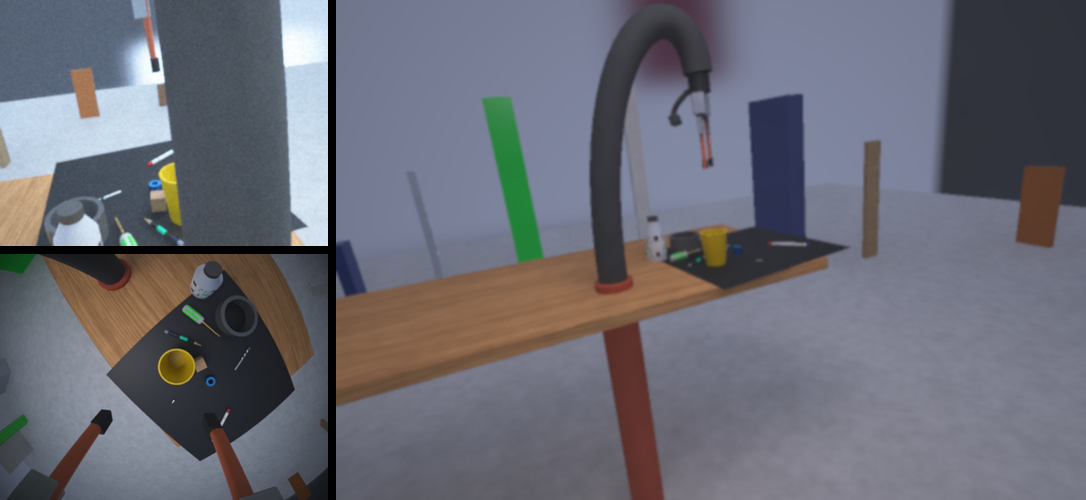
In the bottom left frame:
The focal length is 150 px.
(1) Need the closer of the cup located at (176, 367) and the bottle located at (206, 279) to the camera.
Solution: The bottle
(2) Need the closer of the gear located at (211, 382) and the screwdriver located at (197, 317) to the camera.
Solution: The screwdriver
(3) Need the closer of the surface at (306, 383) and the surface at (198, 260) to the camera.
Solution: The surface at (198, 260)
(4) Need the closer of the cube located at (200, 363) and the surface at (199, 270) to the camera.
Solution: The surface at (199, 270)
